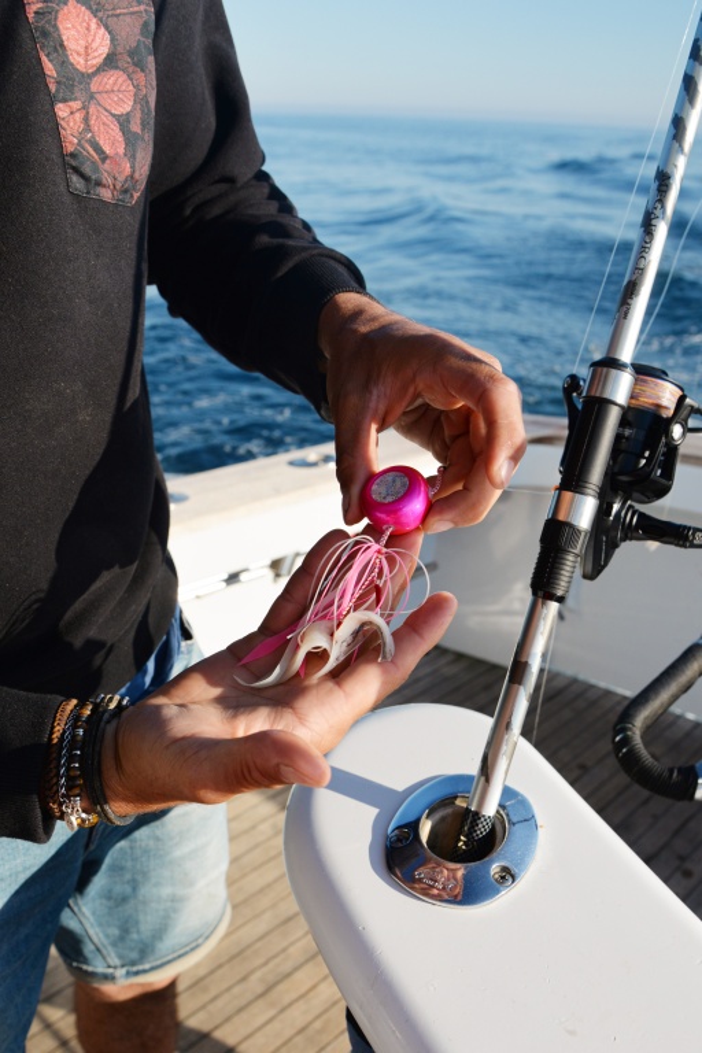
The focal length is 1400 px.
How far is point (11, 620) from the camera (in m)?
0.762
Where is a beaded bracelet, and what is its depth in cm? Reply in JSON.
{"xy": [80, 761], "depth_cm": 66.6}
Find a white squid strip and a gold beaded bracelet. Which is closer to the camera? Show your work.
White squid strip: at (329, 645), depth ≈ 76.1 cm
Gold beaded bracelet: at (74, 769), depth ≈ 66.5 cm
Depths: 66.5 < 76.1
Answer: gold beaded bracelet
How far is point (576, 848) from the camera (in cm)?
69.6
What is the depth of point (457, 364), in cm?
76.1
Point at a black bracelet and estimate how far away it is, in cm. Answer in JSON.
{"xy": [95, 756], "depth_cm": 66.3}
